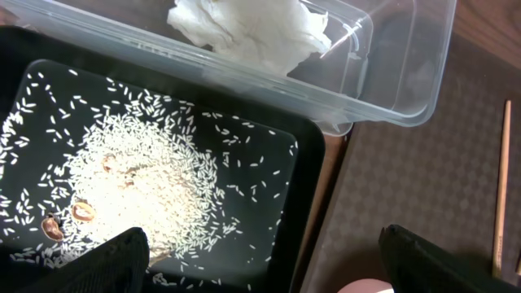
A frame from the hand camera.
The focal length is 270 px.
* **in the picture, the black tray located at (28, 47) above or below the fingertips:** above
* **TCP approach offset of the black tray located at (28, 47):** 0.147 m
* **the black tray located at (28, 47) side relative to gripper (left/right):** left
